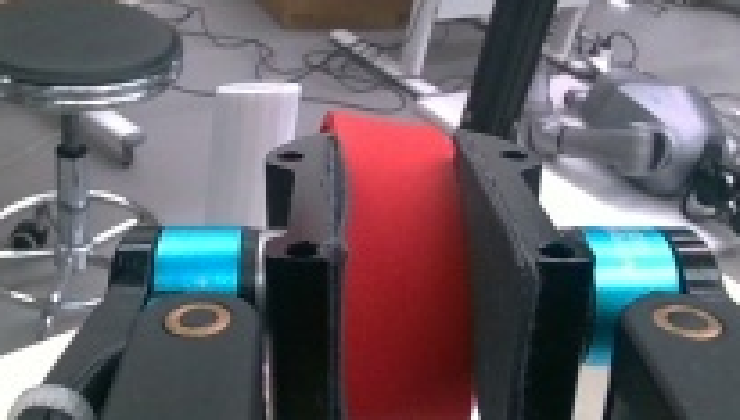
Say which is more distant from the camera: point (x=619, y=34) or point (x=400, y=249). Return JSON. Answer: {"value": "point (x=619, y=34)"}
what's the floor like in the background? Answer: Plain grey floor
Estimate how far from the lens the red strap at (x=400, y=281) is. Give it in cm. Return JSON. Answer: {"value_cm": 10.1}
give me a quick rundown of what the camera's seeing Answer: A black two-jaw gripper with bright blue cylindrical parts has a curved red strip between its jaws. Behind it there's a round black stool with a chrome base on the left, a silver-grey machine on the right, and loose cables on the floor.
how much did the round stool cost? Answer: Can't tell the stool's price from a photo.
